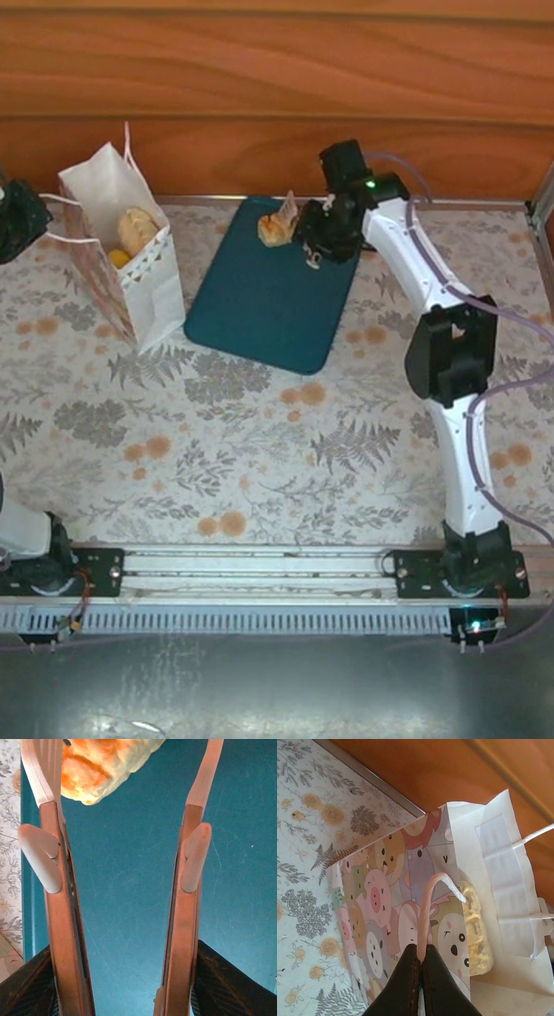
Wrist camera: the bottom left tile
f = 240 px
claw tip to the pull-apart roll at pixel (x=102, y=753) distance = 0.139 m
